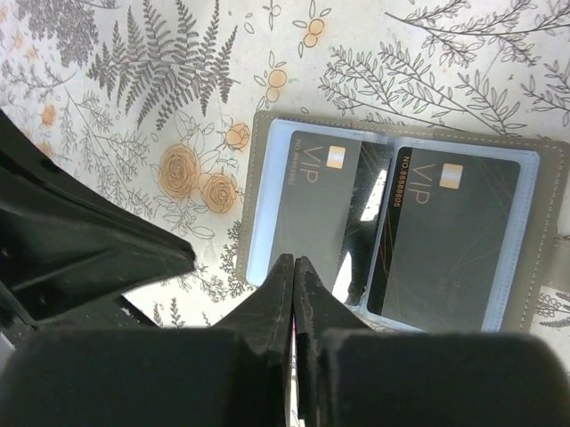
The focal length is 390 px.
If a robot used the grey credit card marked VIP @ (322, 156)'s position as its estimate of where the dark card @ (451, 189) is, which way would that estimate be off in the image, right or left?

Left.

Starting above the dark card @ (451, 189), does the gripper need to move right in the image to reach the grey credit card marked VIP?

No.

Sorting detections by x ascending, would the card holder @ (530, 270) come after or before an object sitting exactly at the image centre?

After.

